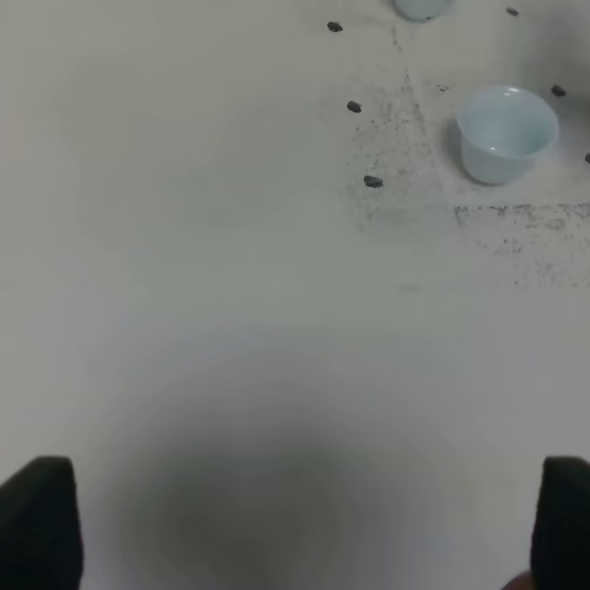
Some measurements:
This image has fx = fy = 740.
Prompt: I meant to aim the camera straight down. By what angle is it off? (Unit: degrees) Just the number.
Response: 34

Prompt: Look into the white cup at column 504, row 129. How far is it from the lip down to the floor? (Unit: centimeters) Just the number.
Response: 3

